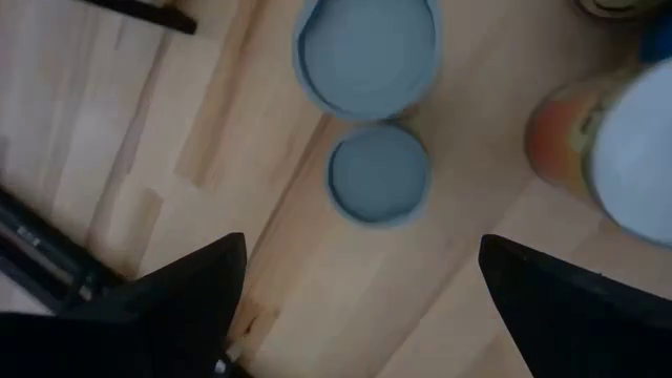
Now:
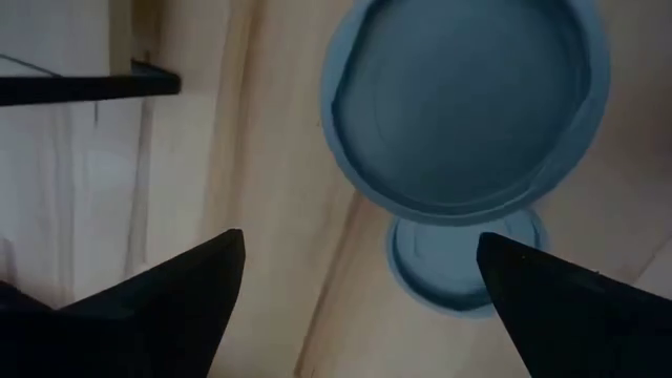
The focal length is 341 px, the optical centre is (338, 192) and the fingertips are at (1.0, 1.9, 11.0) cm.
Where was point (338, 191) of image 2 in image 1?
[302, 124]
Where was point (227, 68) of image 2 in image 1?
[235, 25]
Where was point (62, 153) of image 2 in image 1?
[78, 75]
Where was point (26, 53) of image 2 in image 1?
out of view
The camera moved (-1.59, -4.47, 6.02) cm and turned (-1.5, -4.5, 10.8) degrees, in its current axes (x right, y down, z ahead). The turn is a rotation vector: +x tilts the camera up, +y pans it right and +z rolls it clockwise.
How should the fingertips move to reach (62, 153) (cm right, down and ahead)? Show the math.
Same point in image 1: (78, 75)
Lens distortion: small
Corrected for the turn = (78, 75) rotated by (1.5, 4.5, -10.8) degrees = (99, 118)
Parallax in x = 99 - 62 = 37 px
Pixels from centre = 99 - 338 = -239 px
Depth = (focal length * move right - pixels from centre * move ahead) / parallax = (341 * (-1.59) - (-239) * 6.02) / 37 = (-542.19 - (-1438.78)) / 37 = 896.59 / 37 = 24.2 cm
Right of the camera: about -19.9 cm
Down from the camera: about -2.8 cm
From the fingertips = (right, down, depth) - fingertips = (-19.9, -2.8, 24.2) - (1.0, 1.9, 11.0) = (-20.9, -4.7, 13.2) cm
Is that point where the fingertips would close? no
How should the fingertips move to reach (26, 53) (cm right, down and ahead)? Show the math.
Same point in image 1: out of view, so can't triangulate
Depth: about 16.4 cm
Right of the camera: about -15.2 cm
Down from the camera: about -6.8 cm
From the fingertips = (right, down, depth) - fingertips = (-15.2, -6.8, 16.4) - (1.0, 1.9, 11.0) = (-16.2, -8.7, 5.4) cm
Is that point where the fingertips would close? no
